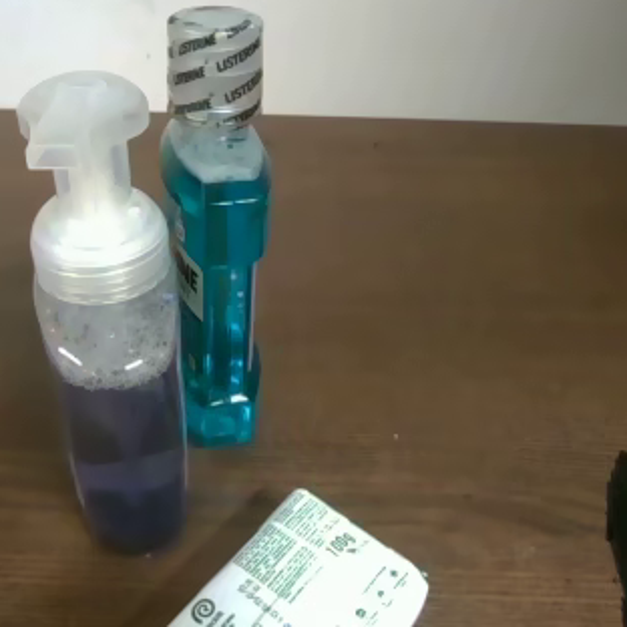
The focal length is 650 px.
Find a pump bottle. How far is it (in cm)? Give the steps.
Position in the image: (101, 364)
Edge pixels: (39, 321), (178, 302)
Apparent span = √((178 − 39)² + (321 − 302)²) = 140 px
True span ≈ 4.2 cm
Depth = focal length × true span / apparent span = 650 × 4.2 / 140 = 19.5 cm
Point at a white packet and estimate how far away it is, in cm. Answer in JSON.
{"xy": [302, 583], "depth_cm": 20.5}
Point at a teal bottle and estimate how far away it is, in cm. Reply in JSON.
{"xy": [220, 266], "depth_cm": 22.7}
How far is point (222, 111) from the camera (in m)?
0.213
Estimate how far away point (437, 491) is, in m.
0.272
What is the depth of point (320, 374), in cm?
32.7
